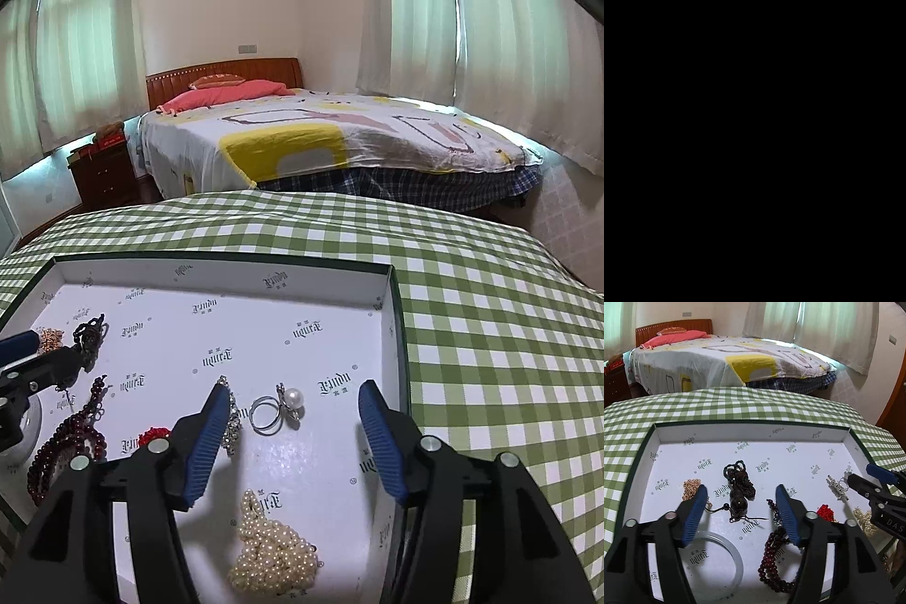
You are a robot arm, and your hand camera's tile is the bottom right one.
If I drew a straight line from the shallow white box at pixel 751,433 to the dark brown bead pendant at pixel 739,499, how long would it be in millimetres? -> 99 millimeters
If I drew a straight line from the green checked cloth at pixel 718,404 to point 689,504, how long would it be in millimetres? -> 230 millimeters
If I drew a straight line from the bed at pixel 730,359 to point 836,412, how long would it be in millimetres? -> 357 millimeters
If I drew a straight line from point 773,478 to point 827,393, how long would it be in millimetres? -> 1662 millimeters
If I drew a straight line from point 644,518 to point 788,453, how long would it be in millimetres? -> 202 millimeters
